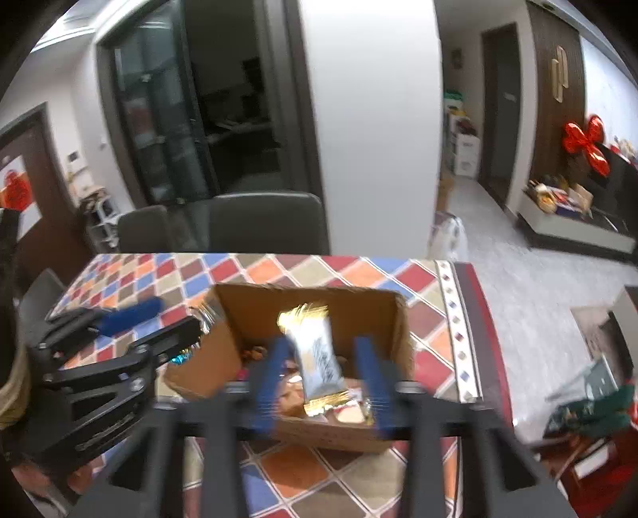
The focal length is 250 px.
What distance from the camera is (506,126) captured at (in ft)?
5.66

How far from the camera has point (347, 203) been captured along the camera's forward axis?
1271 mm

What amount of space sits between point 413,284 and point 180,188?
67.41 inches

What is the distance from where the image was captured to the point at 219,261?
0.59 meters

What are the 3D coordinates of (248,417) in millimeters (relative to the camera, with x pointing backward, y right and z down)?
(-64, -23, 44)

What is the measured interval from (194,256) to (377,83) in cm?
100.7

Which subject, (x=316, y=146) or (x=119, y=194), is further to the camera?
(x=119, y=194)

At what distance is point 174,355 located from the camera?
11.2 centimetres

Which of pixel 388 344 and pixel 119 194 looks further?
pixel 119 194

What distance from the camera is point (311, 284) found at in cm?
48.9

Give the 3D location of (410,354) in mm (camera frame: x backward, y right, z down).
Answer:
(-191, 74, 68)

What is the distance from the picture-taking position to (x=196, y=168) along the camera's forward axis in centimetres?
136.8

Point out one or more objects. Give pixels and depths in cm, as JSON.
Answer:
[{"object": "white bar", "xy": [319, 355], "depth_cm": 11.2}]

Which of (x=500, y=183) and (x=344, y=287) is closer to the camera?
(x=344, y=287)

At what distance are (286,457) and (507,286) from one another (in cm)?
165.4

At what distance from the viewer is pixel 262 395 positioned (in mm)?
74

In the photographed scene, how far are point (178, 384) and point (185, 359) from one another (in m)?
0.03

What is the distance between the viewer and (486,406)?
0.06m
